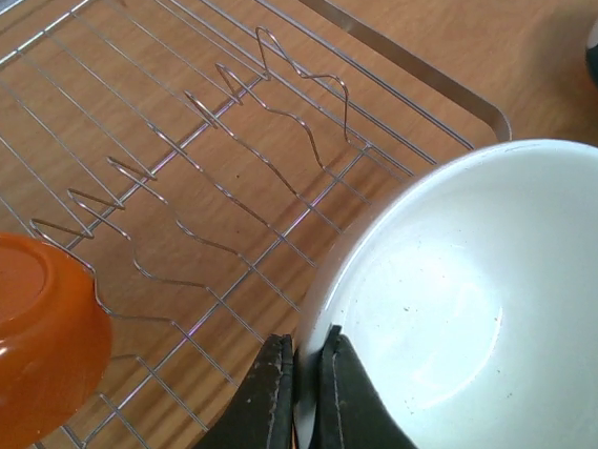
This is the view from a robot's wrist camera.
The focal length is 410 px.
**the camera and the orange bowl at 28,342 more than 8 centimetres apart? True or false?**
True

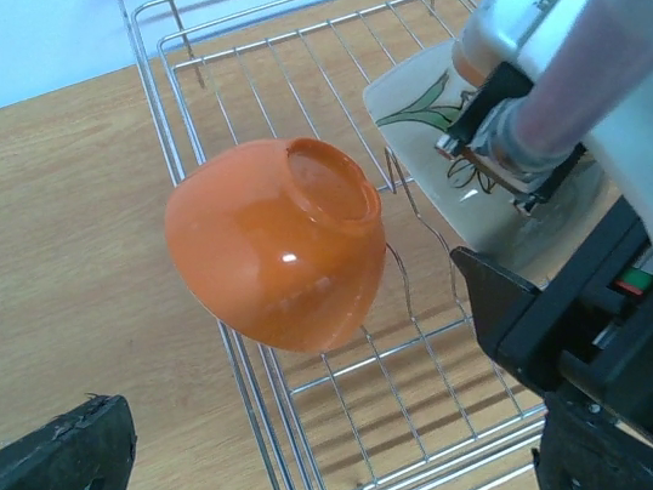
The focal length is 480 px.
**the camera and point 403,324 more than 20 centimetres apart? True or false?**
True

